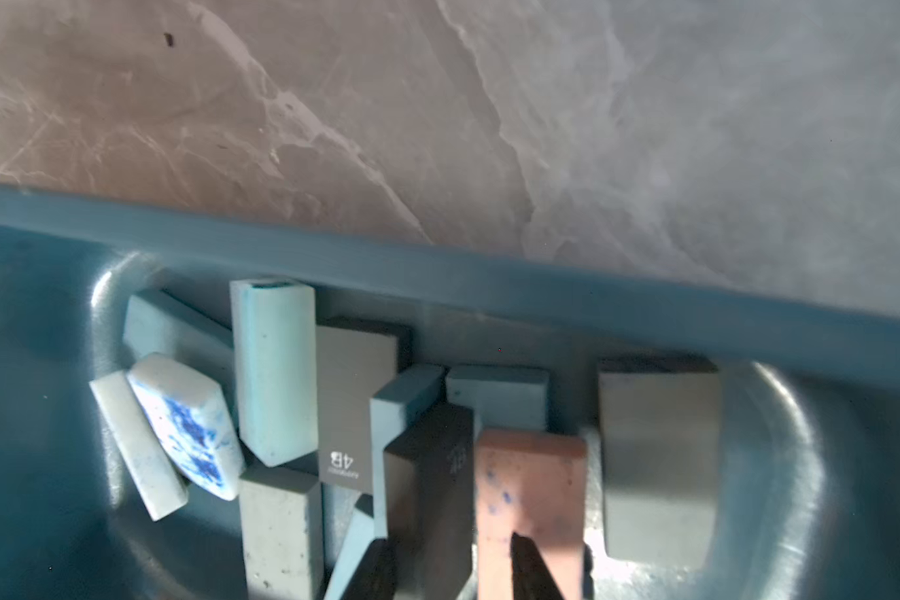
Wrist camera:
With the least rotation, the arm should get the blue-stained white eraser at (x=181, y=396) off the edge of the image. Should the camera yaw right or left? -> Right
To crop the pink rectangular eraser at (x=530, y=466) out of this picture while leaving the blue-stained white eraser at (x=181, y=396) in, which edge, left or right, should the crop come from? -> Right
